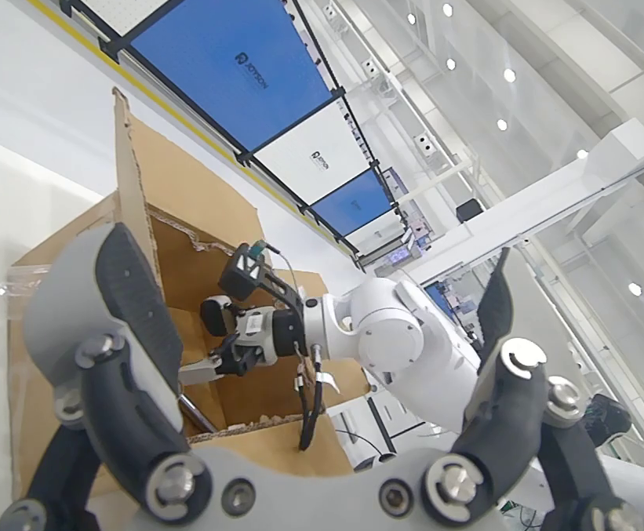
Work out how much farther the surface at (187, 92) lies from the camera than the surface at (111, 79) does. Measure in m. 0.58 meters.
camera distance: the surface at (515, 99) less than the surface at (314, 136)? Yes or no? no
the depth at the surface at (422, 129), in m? 7.01 meters from the camera.
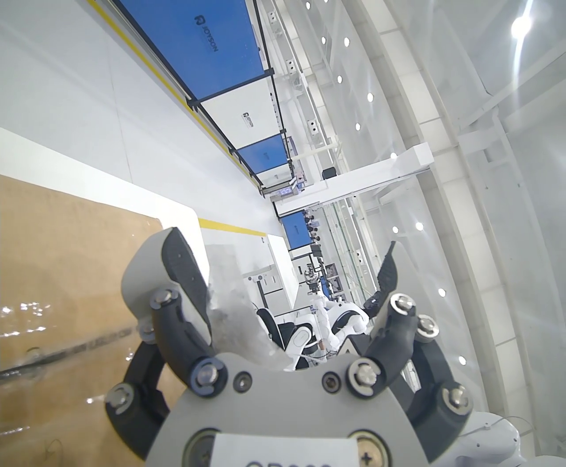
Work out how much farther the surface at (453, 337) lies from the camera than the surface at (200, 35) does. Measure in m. 3.57 meters.
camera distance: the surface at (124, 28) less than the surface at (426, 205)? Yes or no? yes
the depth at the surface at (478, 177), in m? 4.08 meters from the camera.
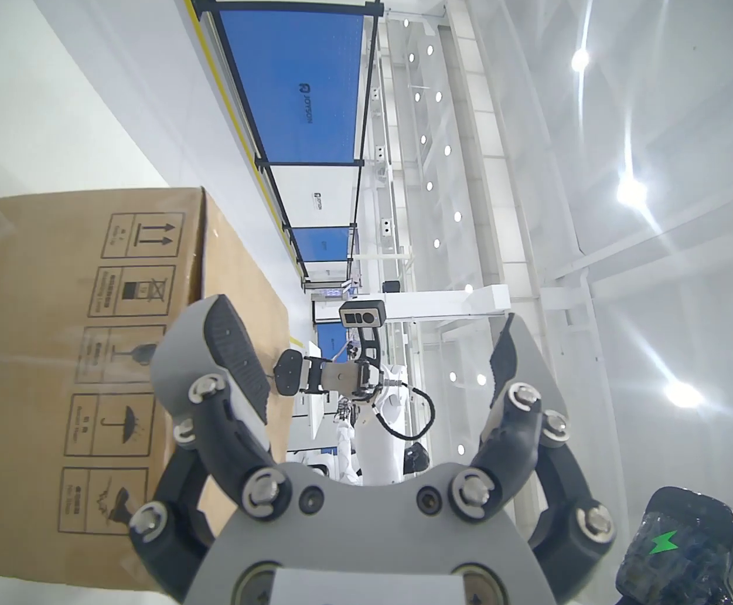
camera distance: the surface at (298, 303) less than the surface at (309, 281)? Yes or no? yes
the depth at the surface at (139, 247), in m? 0.17 meters from the camera.
